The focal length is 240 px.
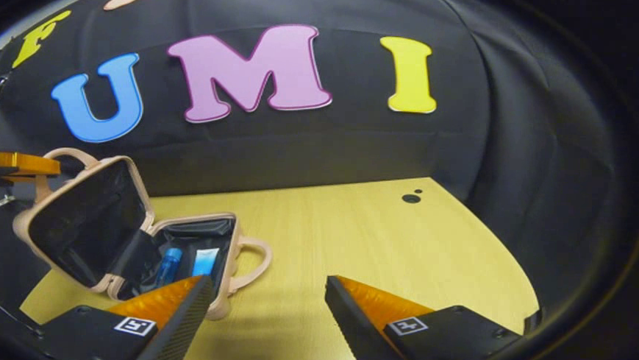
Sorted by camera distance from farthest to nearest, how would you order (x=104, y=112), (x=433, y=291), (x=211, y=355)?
1. (x=104, y=112)
2. (x=433, y=291)
3. (x=211, y=355)

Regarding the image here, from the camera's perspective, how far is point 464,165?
787 mm

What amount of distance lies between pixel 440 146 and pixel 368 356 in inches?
30.99

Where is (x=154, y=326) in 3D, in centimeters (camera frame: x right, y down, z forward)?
(-6.0, 6.6, 5.7)

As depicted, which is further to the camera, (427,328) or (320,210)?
(320,210)

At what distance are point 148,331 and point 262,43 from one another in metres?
0.61

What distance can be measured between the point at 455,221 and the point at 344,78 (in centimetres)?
50.3

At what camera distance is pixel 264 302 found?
0.35 metres

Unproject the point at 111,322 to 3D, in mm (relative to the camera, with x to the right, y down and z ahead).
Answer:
(-76, 64, 46)

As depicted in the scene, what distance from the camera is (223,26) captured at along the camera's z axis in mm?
426

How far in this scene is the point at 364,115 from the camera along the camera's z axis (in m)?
0.62

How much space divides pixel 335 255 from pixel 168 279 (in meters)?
0.35

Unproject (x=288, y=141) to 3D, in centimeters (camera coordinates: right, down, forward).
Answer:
(-8.1, -11.8, 62.6)

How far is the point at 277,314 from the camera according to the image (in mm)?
324

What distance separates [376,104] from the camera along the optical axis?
611 mm

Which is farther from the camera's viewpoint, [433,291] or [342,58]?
[342,58]

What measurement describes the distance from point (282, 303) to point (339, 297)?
0.29m

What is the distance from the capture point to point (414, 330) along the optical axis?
2.81 inches

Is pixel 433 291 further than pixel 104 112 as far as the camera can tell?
No

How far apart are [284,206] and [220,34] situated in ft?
1.81

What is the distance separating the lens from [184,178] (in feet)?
2.07

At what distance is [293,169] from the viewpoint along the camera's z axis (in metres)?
0.68

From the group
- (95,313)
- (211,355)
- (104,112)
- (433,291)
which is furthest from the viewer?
(104,112)
